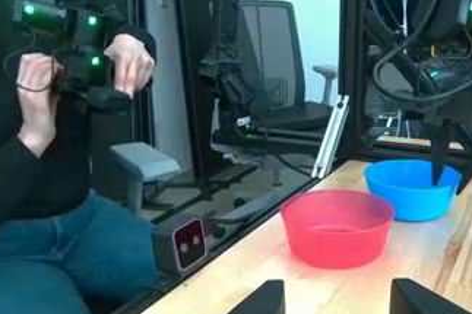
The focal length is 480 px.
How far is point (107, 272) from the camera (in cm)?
72.5
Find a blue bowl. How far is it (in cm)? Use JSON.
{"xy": [409, 193], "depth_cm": 55.6}
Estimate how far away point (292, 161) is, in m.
0.89
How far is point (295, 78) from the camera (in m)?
2.73
